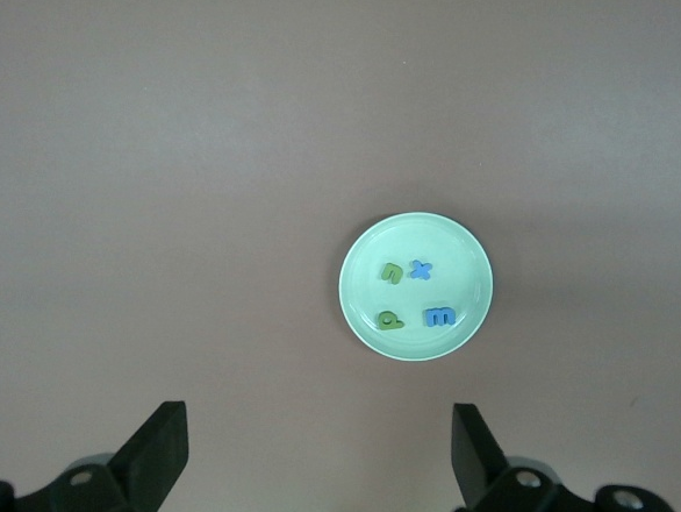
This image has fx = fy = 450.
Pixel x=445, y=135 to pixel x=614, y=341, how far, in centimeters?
That's roughly 37.3 cm.
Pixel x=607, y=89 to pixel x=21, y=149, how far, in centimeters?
That's roughly 75.9 cm.
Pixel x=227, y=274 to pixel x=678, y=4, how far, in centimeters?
That's roughly 66.0 cm.
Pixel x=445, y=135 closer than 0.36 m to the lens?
No
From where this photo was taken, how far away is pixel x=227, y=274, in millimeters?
Looks like 617 mm.
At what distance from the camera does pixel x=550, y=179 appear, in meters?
About 0.583 m.
